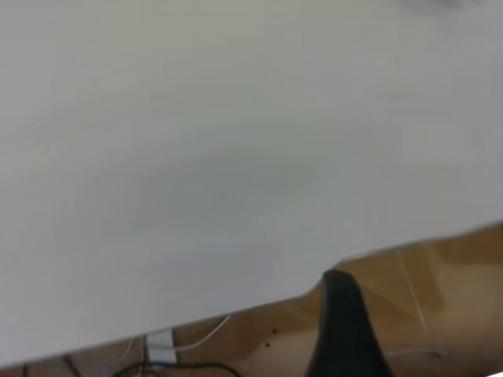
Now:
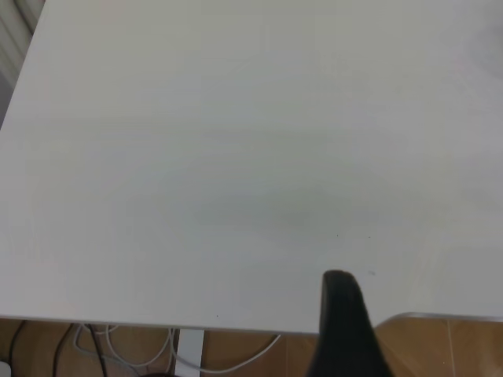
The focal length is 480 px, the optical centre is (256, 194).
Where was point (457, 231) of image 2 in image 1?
[377, 164]
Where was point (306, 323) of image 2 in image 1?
on the gripper
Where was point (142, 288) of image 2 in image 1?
[84, 313]
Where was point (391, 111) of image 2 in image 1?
[287, 59]
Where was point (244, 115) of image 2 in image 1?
[138, 102]
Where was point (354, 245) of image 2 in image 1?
[286, 205]
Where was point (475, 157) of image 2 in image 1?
[377, 86]
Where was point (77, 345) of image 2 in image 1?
[43, 365]
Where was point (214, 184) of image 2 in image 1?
[128, 183]
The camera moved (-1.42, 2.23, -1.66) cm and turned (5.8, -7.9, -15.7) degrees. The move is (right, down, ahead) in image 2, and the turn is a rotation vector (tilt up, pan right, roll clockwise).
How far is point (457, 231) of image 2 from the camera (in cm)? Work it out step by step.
Same point in image 1: (377, 164)
Lens distortion: small
Without the rotation = (377, 164) rotated by (-5.8, 7.9, 15.7) degrees = (447, 257)
Parallax in y = 257 - 231 = 26 px
Pixels from centre = 257 - 194 = 63 px
Depth = (focal length · move down - pixels from centre · move ahead) / parallax = (480 · 2.23 - 63 · (-1.66)) / 26 = (1070.4 - (-104.58)) / 26 = 1174.98 / 26 = 45.2 cm
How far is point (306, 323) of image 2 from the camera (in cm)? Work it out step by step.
Same point in image 1: it moves with the camera, so can't triangulate
Estimated depth ≈ 9.8 cm
